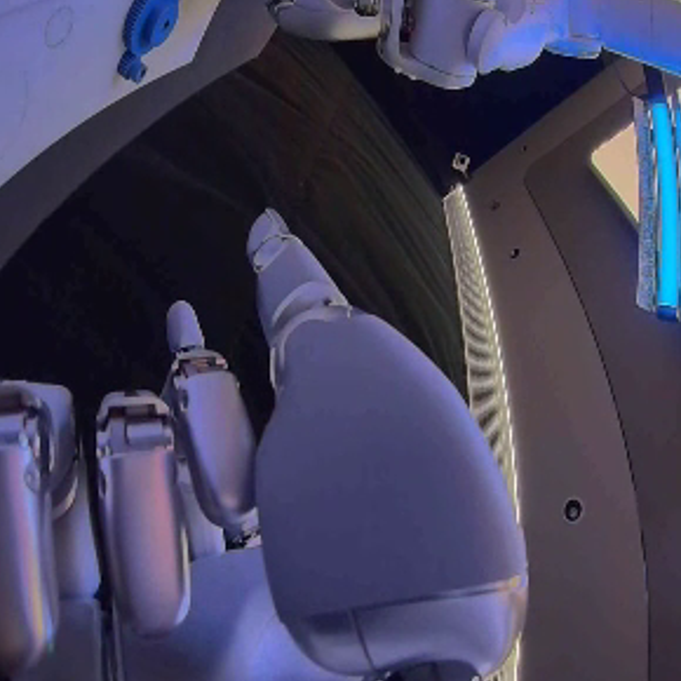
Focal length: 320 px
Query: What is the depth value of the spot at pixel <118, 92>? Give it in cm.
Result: 21.8cm or so.
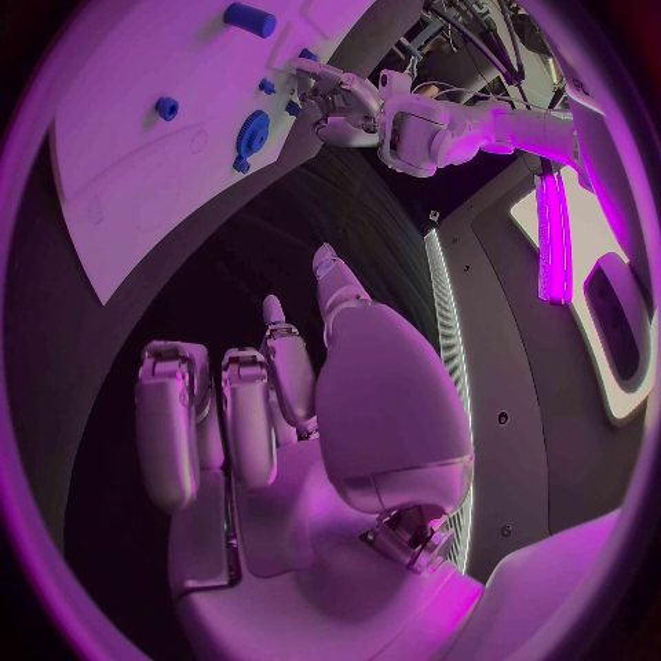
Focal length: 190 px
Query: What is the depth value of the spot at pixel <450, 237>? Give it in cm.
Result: 223.5cm or so.
